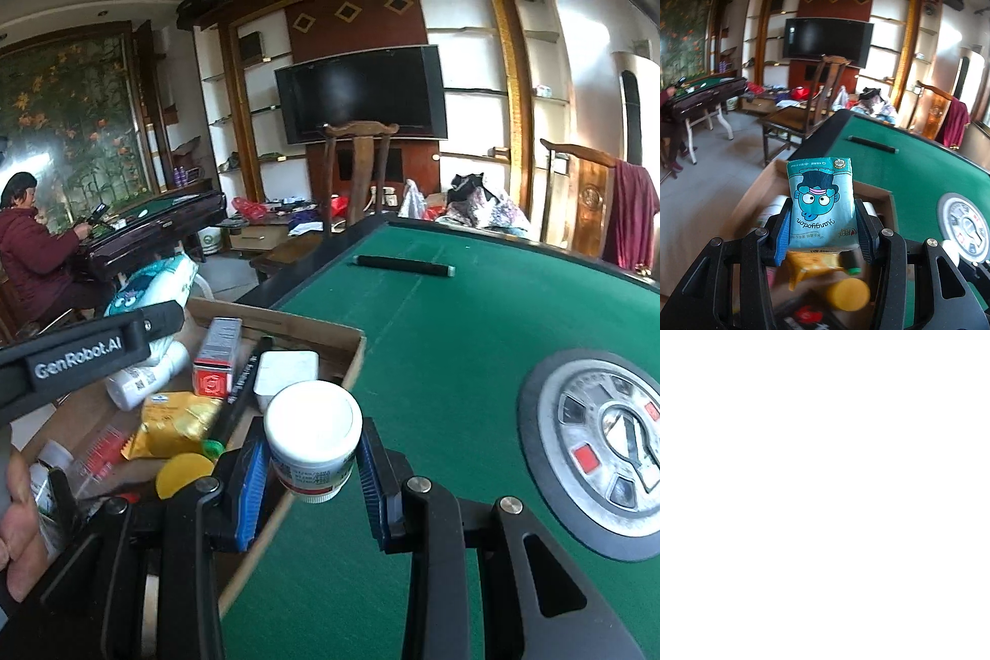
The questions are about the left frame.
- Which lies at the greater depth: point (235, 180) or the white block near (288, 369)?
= point (235, 180)
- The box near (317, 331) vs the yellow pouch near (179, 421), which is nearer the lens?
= yellow pouch
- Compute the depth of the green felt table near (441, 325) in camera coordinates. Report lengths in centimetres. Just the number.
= 31.8
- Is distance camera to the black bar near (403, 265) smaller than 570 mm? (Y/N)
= Y
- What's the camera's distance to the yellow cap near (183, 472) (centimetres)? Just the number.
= 15.2
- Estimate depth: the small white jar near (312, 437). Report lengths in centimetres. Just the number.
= 9.8
